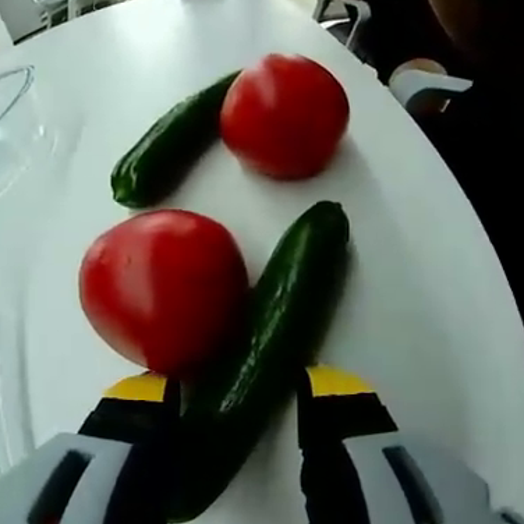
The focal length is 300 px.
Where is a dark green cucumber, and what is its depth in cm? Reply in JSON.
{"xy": [272, 305], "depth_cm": 11.4}
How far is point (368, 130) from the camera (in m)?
0.206
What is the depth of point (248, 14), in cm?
35.5
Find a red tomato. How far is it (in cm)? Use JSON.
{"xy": [163, 289], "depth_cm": 9.4}
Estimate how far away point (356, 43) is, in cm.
81.6
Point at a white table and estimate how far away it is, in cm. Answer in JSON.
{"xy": [409, 291], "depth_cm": 14.0}
